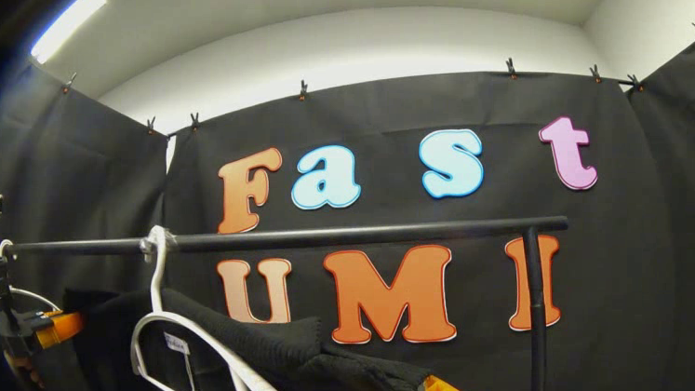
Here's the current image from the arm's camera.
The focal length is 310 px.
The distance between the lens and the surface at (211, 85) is 1.68 m.
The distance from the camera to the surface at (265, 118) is 1.23 m.
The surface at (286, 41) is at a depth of 1.77 m.
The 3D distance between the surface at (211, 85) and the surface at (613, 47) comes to 2.82 m.
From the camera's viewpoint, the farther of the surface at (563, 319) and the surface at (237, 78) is the surface at (237, 78).
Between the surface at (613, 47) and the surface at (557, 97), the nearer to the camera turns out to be the surface at (557, 97).
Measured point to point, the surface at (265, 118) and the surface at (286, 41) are 0.99 m apart.
